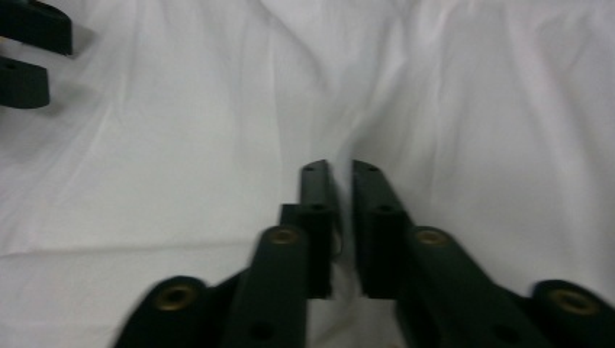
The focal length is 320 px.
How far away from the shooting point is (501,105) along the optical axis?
12.8 centimetres

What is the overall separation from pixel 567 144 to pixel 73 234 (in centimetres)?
22.0

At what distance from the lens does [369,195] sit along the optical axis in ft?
0.278

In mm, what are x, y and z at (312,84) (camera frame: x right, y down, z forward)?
(3, -44, 155)

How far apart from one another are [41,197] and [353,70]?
170 mm

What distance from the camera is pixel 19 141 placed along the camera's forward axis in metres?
0.172

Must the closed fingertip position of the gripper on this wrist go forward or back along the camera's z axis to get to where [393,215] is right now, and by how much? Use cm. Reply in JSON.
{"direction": "back", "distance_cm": 3.7}

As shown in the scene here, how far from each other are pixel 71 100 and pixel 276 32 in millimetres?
123

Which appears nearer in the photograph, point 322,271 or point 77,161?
point 322,271

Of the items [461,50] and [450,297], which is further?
[461,50]

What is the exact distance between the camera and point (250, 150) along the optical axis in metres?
0.145

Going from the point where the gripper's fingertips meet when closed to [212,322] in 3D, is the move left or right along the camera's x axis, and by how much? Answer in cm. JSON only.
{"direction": "left", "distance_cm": 2.6}

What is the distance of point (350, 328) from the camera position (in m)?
0.091

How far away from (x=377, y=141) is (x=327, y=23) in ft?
0.256

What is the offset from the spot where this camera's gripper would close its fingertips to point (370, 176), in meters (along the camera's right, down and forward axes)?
(0.010, -0.006, -0.017)

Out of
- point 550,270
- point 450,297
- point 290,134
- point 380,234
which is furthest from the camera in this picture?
point 290,134

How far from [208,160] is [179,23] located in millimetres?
94

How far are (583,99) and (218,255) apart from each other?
6.45 inches

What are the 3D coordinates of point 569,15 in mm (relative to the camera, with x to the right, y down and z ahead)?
(126, -76, 151)

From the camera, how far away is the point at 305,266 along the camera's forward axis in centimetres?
6.3

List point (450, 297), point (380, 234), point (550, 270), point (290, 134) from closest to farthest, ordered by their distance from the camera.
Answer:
1. point (450, 297)
2. point (380, 234)
3. point (550, 270)
4. point (290, 134)

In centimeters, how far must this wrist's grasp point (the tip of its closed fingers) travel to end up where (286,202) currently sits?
2.0

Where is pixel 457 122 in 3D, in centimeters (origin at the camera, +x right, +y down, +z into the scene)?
(6.1, -2.1, 12.8)

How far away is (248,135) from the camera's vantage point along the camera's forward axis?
0.150 meters

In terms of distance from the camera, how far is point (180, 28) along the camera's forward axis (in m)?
0.184

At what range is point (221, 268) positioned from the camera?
0.109 m
